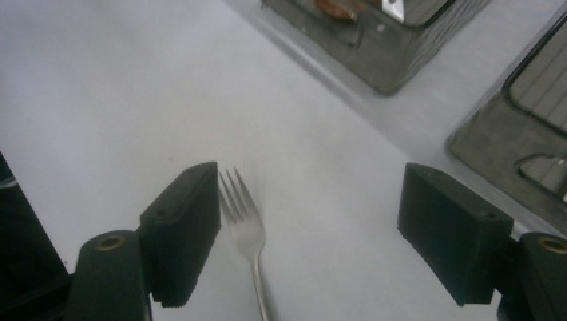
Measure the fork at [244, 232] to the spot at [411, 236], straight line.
13.6 cm
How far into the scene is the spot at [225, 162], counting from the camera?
22.6 cm
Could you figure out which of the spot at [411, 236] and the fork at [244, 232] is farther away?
The fork at [244, 232]
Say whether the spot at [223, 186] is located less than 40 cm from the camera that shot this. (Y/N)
Y
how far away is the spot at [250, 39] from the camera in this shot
25.3 cm
